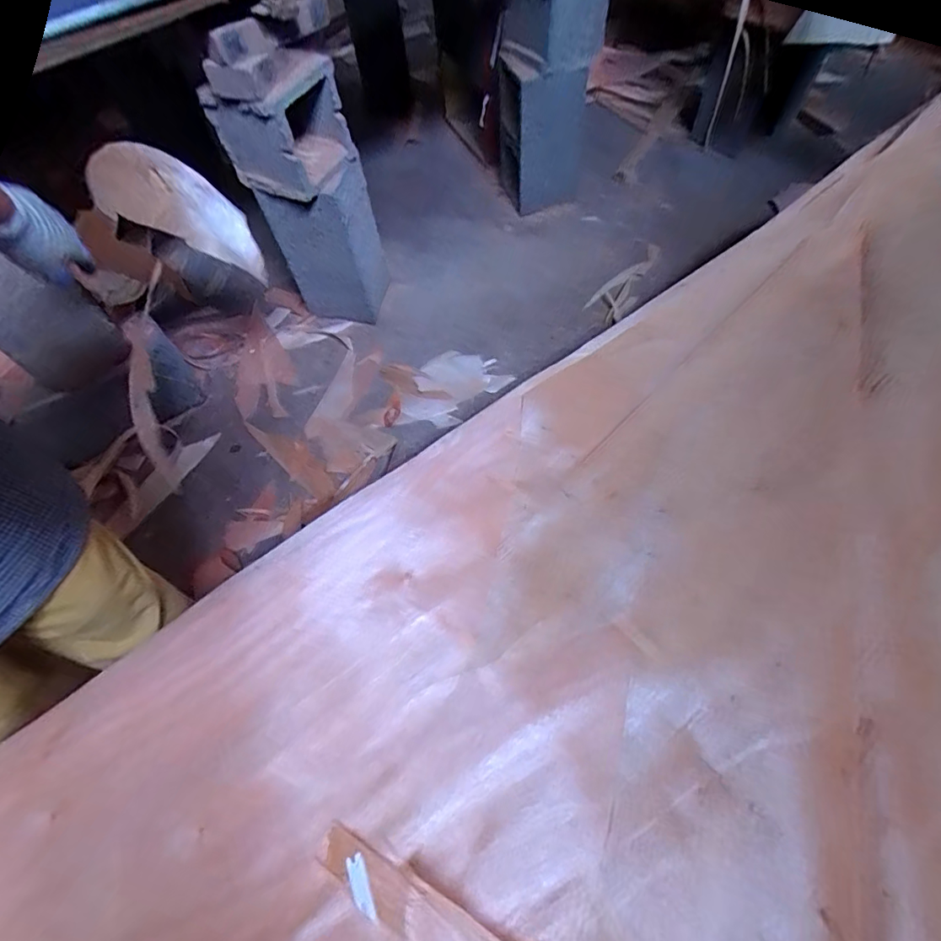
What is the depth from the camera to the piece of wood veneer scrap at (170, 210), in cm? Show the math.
Edge pixels: (85, 174), (260, 248)
Actual size across the line of sight ~ 33.2 cm
Apparent size = sqrt((260 - 85)**2 + (248 - 174)**2) = 190 px
Focal length ~ 490 px
Distance from the camera = focal length * actual size / apparent size = 490 * 33.2 / 190 = 85.6 cm
